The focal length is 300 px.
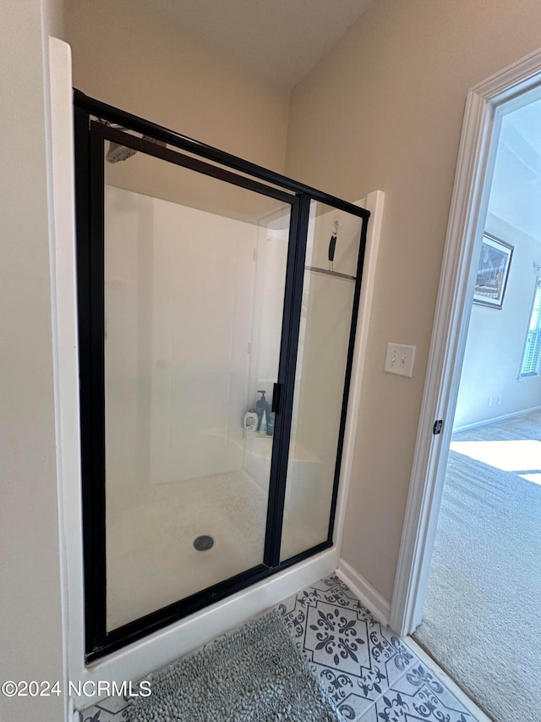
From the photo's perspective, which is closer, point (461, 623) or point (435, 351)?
point (435, 351)

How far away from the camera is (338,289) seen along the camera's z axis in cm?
149

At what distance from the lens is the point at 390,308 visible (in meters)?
1.32

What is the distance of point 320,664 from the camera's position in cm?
114

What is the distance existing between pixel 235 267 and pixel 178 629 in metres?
1.92

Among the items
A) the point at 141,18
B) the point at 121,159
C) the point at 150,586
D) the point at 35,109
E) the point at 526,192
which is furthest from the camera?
the point at 526,192

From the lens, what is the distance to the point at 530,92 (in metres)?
0.93

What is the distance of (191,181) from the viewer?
58.2 inches

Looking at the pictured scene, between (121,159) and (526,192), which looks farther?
(526,192)

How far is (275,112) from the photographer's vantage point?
2.04m

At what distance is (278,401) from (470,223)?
0.99 meters

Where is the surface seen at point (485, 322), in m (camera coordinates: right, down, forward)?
(2.62, -0.46, 3.63)

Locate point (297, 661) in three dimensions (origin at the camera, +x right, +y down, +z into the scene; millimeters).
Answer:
(104, 1138, 1131)

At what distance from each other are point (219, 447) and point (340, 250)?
61.3 inches

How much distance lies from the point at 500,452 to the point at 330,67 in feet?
12.2

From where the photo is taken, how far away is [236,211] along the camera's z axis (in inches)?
71.8

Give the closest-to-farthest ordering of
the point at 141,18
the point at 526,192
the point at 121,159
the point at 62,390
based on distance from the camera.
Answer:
1. the point at 62,390
2. the point at 121,159
3. the point at 141,18
4. the point at 526,192

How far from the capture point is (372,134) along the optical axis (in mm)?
1400

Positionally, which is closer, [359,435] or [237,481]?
[359,435]

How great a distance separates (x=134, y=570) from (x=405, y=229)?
5.98ft

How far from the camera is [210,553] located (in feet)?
4.89

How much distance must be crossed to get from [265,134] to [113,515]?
239 cm

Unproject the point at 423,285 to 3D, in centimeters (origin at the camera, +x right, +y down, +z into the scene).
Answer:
(61, -30, 119)
